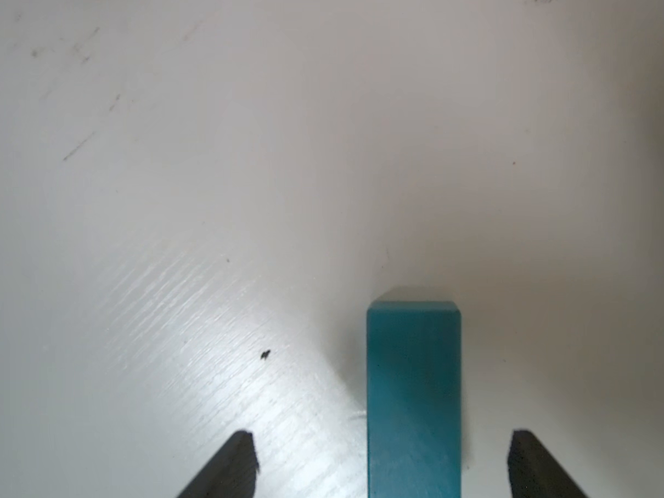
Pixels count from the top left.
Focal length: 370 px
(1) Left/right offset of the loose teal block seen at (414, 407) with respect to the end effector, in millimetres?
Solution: Right: 11 mm
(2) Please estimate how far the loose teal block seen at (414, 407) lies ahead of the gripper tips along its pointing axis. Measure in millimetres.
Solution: Approximately 16 mm
